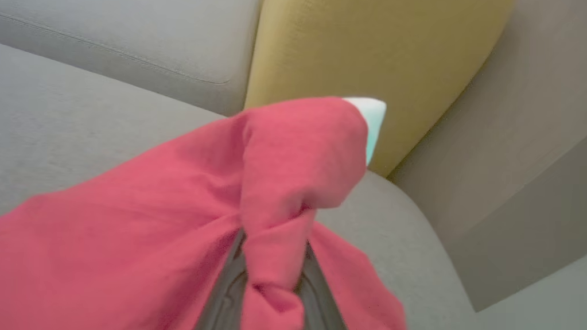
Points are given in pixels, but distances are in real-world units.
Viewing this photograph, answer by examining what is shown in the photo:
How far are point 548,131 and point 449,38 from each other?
0.172 metres

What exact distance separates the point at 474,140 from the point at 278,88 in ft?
0.969

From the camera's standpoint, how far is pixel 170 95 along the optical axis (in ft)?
1.594

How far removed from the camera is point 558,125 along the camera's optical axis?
1.109 ft

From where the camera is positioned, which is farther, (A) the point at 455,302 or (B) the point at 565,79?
(B) the point at 565,79

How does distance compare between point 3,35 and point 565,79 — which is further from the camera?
point 3,35

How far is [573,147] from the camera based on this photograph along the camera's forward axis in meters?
0.322

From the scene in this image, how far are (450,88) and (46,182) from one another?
20.33 inches

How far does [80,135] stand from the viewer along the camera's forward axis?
238 mm

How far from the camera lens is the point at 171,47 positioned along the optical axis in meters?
0.532

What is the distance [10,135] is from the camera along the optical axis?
204 millimetres

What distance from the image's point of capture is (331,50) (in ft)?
1.357

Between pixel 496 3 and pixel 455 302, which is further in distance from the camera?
pixel 496 3

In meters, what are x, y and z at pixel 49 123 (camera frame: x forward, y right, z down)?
(0.233, -0.216, -0.038)

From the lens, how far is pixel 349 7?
0.386m

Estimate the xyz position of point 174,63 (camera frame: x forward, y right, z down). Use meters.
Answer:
(0.501, -0.211, -0.179)

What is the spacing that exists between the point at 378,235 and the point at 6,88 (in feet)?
1.350

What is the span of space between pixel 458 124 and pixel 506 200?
14.3 cm

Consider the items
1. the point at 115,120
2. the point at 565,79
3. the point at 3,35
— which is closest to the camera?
the point at 115,120

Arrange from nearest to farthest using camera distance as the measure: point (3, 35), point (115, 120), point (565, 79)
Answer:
1. point (115, 120)
2. point (565, 79)
3. point (3, 35)

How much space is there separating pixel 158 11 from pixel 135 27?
0.084m

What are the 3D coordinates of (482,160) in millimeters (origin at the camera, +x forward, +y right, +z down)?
(410, 259, -5)

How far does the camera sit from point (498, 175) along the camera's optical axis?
15.14 inches
